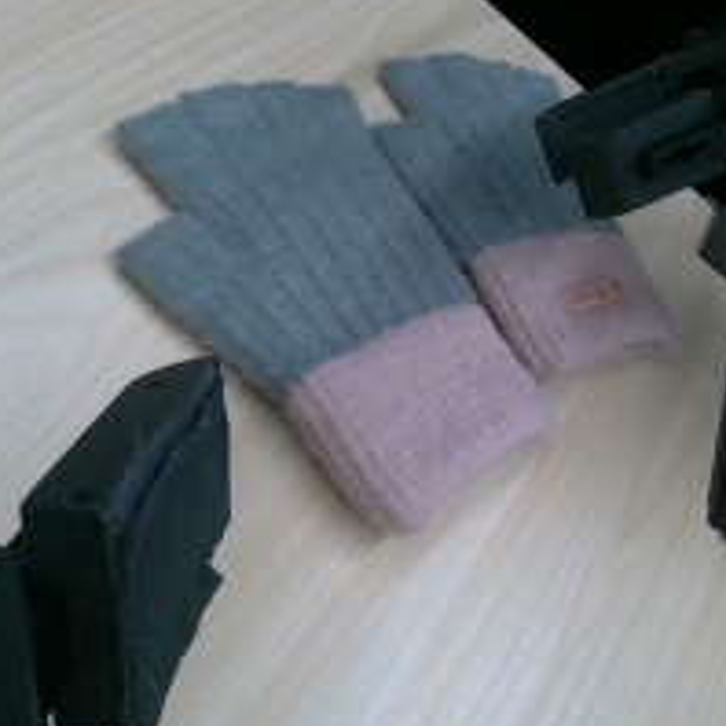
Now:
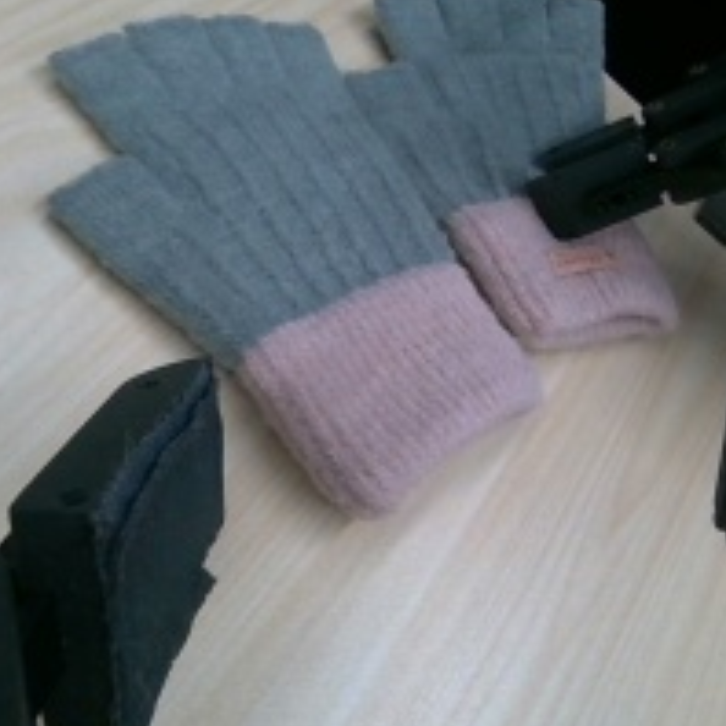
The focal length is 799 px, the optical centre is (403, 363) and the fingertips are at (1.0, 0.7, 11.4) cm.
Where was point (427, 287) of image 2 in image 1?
[450, 326]
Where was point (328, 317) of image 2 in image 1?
[362, 355]
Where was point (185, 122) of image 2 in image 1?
[233, 180]
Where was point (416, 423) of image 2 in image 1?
[441, 450]
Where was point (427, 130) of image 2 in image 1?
[449, 176]
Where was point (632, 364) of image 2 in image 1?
[639, 392]
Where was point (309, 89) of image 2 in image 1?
[342, 145]
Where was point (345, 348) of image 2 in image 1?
[378, 383]
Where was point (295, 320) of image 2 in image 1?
[333, 359]
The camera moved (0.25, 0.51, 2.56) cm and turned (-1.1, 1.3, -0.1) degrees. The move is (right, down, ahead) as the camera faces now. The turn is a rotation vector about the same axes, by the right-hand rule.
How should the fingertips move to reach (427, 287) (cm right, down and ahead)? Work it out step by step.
In image 1: (450, 326)
Lens distortion: small
Corrected for the turn = (450, 326) rotated by (1.1, -1.3, 0.1) degrees = (432, 311)
Parallax in y = 311 - 287 = 24 px
Pixels from centre = 311 - 363 = -52 px
Depth = (focal length × move down - pixels from centre × move ahead) / parallax = (799 × 0.51 - (-52) × 2.56) / 24 = (407.49 - (-133.12)) / 24 = 540.61 / 24 = 22.5 cm
Right of the camera = (x - centre x) × depth / focal length = (427 - 403) × 22.5 / 799 = 0.7 cm
Down from the camera = (y - centre y) × depth / focal length = (287 - 363) × 22.5 / 799 = -2.1 cm
Offset = (right, down, depth) - fingertips = (0.7, -2.1, 22.5) - (1.0, 0.7, 11.4) = (-0.3, -2.8, 11.1) cm
Between the fingers? no
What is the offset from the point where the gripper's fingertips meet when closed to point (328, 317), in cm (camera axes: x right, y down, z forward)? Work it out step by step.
In image 1: (362, 355)
Lens distortion: small
Corrected for the turn = (362, 355) rotated by (1.1, -1.3, 0.1) degrees = (344, 340)
Parallax in y = 340 - 317 = 23 px
Pixels from centre = 340 - 363 = -23 px
Depth = (focal length × move down - pixels from centre × move ahead) / parallax = (799 × 0.51 - (-23) × 2.56) / 23 = (407.49 - (-58.88)) / 23 = 466.37 / 23 = 20.3 cm
Right of the camera = (x - centre x) × depth / focal length = (328 - 403) × 20.3 / 799 = -1.9 cm
Down from the camera = (y - centre y) × depth / focal length = (317 - 363) × 20.3 / 799 = -1.2 cm
Offset = (right, down, depth) - fingertips = (-1.9, -1.2, 20.3) - (1.0, 0.7, 11.4) = (-2.9, -1.9, 8.9) cm
Between the fingers? no
